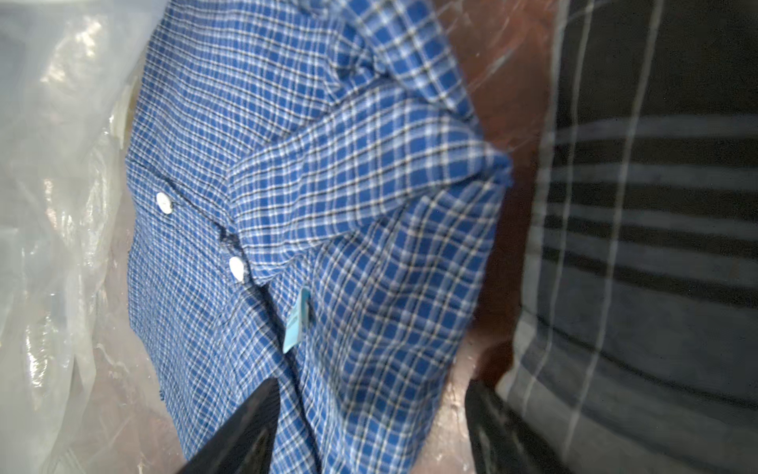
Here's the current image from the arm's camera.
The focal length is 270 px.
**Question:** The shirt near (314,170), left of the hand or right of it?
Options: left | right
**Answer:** left

